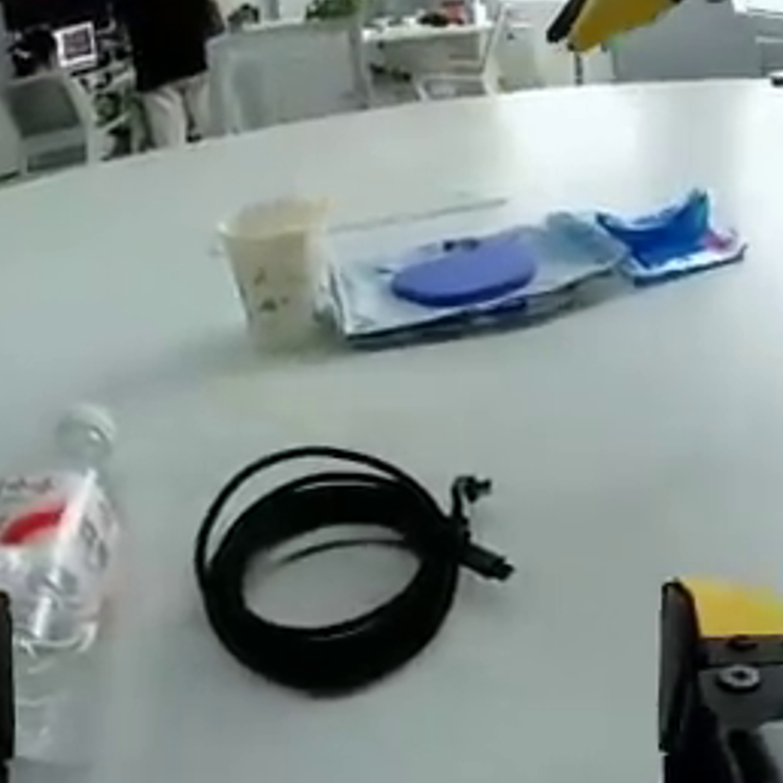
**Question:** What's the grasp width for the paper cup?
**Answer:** approximately 5.2 centimetres

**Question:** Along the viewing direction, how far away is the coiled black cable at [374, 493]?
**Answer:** approximately 27.6 centimetres

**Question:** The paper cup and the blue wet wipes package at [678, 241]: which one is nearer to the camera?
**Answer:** the paper cup

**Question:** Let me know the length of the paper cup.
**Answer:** approximately 10.2 centimetres

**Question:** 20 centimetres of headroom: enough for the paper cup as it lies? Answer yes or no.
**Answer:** yes

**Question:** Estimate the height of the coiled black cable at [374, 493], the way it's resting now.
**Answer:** approximately 1.7 centimetres

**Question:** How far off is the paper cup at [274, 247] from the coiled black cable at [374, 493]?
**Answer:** approximately 16.4 centimetres

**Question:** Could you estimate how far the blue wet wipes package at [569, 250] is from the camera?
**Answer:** approximately 45.3 centimetres

